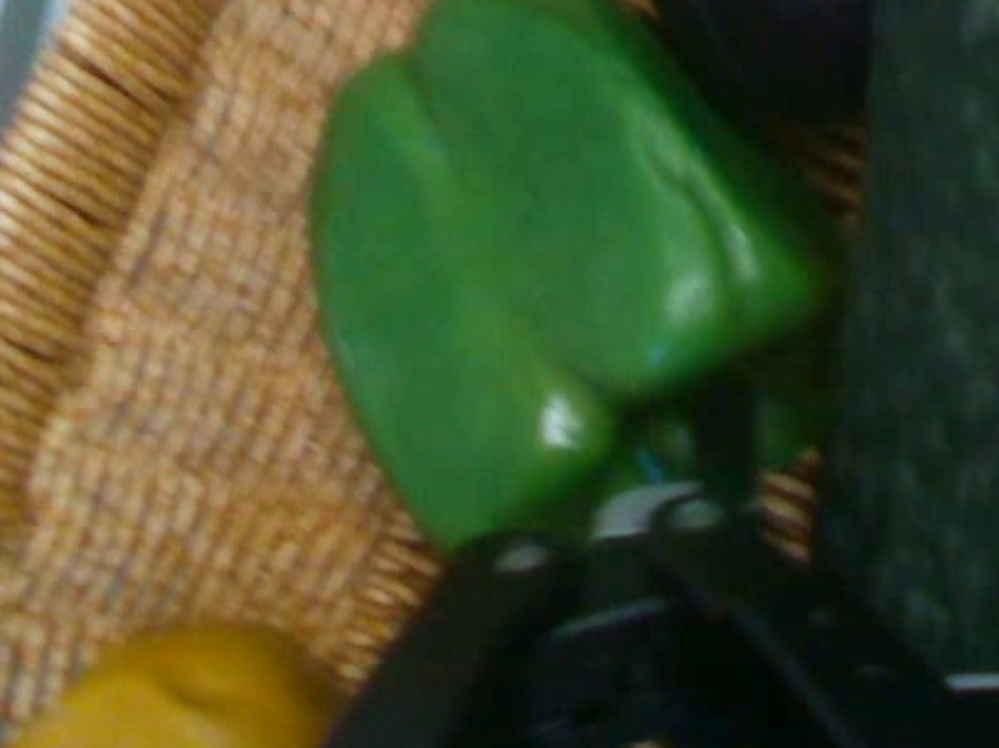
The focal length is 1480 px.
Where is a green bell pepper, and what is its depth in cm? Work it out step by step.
Pixel: (554, 247)
Edges: (320, 314), (778, 169)
Apparent size = sqrt((778 - 320)^2 + (314 - 169)^2) = 480 px
Actual size ≈ 6.7 cm
Depth = focal length * actual size / apparent size = 1480 * 6.7 / 480 = 20.7 cm
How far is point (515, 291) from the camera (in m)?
0.194
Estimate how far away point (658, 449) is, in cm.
19.4
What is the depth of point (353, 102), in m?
0.213
